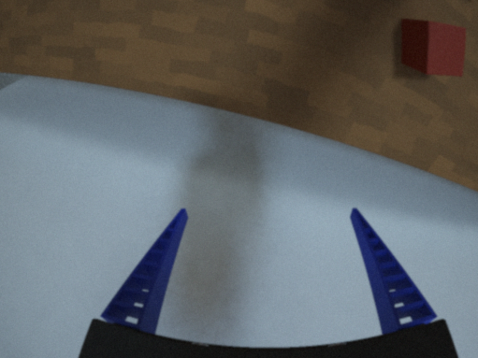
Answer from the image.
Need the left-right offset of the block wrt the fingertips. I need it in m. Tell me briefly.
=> About 0.133 m right.
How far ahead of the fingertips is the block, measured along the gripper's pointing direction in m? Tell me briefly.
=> That'd be 0.081 m.
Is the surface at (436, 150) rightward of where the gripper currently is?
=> Yes
